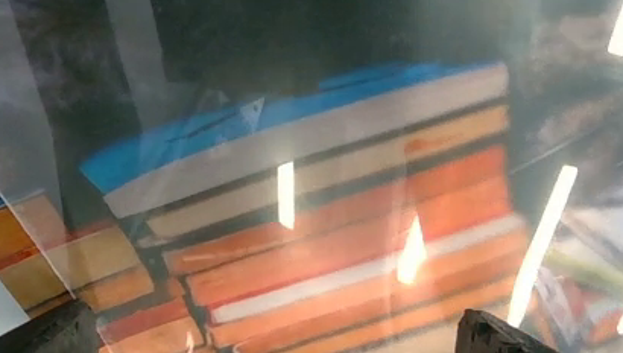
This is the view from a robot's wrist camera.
Depth check: which is nearer the camera, the surface at <344, 55> or the surface at <531, 105>?
surface at <344, 55>
Can you tell me which is farther away, the surface at <134, 186> or the surface at <468, 124>?
surface at <468, 124>
Tell me: the surface at <310, 26> or the surface at <307, 305>, which is nearer the camera?
surface at <310, 26>
How far from the camera would you say the surface at <70, 306> is? (in millimeters) Digits only.
135
